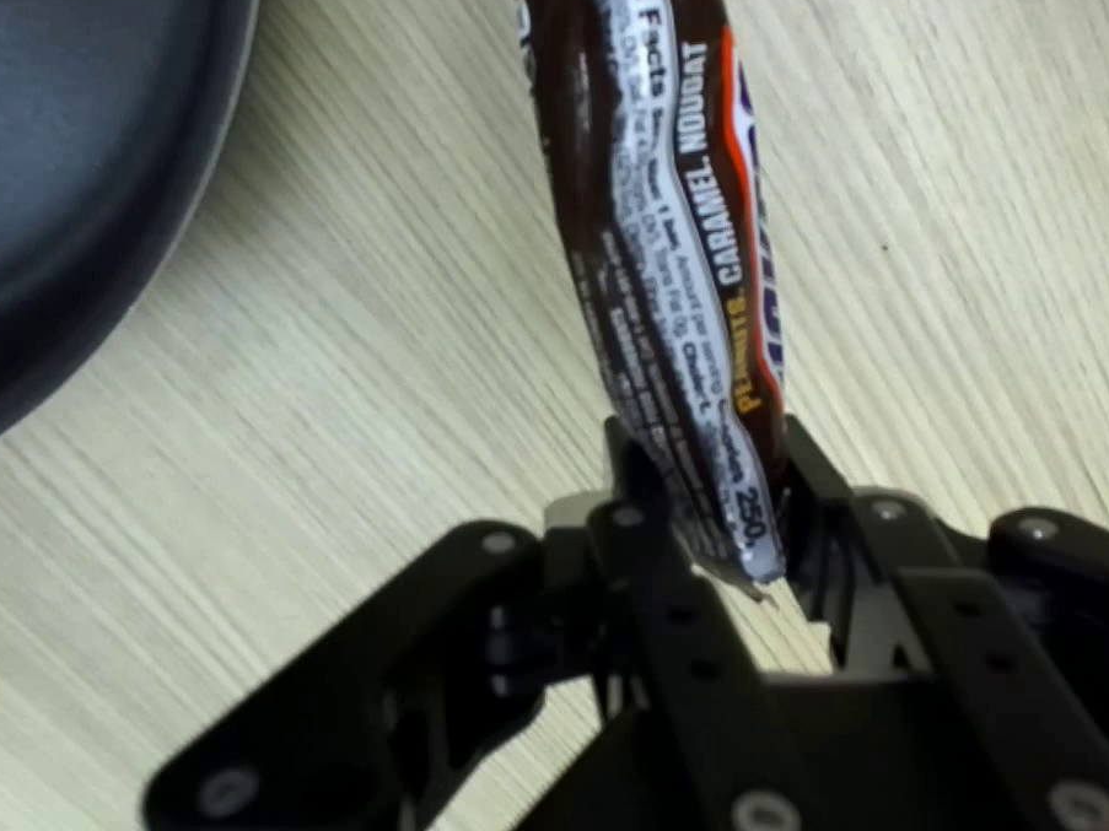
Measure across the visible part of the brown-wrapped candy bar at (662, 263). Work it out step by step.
Actual span ~ 3.1 cm
Endpoints: (574, 282), (769, 241)
Apparent span = sqrt((769 - 574)**2 + (282 - 241)**2) = 199 px
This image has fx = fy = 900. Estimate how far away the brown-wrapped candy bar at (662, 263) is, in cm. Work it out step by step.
Distance from the camera = focal length * actual span / apparent span = 900 * 3.1 / 199 = 14.0 cm
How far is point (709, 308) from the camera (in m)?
0.137
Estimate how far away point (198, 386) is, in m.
0.240
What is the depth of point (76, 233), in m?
0.211
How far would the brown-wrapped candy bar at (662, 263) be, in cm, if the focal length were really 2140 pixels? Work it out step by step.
Distance from the camera = focal length * actual span / apparent span = 2140 * 3.1 / 199 = 33.3 cm
